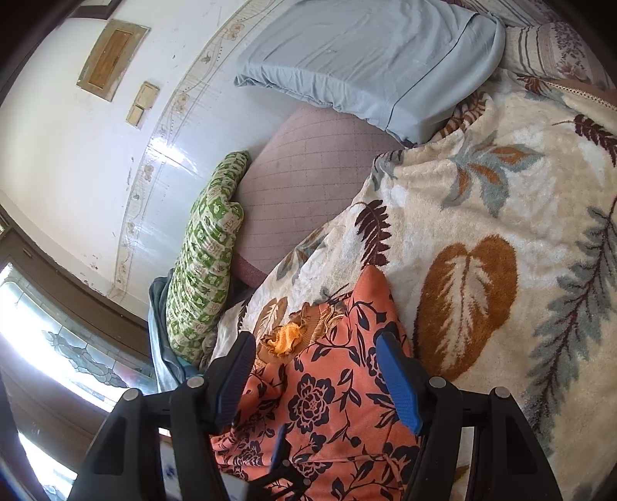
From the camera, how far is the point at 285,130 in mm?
483

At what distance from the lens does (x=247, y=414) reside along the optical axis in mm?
308

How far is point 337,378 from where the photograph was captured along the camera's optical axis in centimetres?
24.6

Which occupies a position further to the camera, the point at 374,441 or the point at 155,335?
the point at 155,335

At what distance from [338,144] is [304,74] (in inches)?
6.24

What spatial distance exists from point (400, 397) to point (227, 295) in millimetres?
623

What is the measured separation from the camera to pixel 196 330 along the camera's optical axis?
1.931 ft

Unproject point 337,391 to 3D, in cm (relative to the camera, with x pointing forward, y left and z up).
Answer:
(23.6, -2.7, -13.1)

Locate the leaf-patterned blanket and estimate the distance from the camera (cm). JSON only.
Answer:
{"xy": [501, 200], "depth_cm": 18.3}

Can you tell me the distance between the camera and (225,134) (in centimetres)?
64.3

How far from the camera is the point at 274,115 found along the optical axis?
617 mm

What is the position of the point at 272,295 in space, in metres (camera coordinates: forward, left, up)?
(0.524, 0.091, -0.052)

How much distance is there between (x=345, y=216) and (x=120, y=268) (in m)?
1.234

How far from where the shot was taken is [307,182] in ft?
1.520

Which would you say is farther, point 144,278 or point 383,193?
point 144,278

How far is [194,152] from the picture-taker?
26.31 inches

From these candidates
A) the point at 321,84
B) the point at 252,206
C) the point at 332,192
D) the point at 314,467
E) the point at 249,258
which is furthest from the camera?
the point at 249,258
